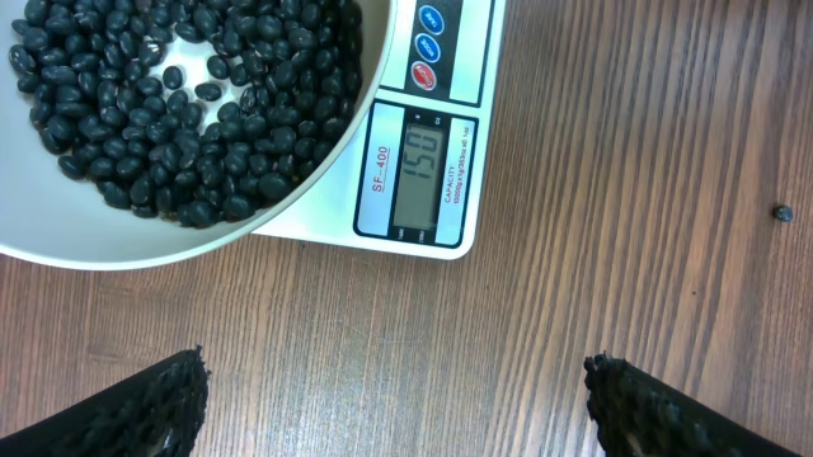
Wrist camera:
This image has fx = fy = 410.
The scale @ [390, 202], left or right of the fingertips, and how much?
Left: 0.008 metres.

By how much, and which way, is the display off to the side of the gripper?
Right: 0.004 metres.

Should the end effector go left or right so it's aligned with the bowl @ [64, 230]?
Left.

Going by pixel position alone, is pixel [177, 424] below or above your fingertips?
Below.

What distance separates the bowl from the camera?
0.137 metres.

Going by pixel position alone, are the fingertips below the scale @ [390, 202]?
Yes.

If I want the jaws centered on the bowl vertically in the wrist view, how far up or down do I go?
Up: 0.012 metres.

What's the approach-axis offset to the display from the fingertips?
0.119 metres.

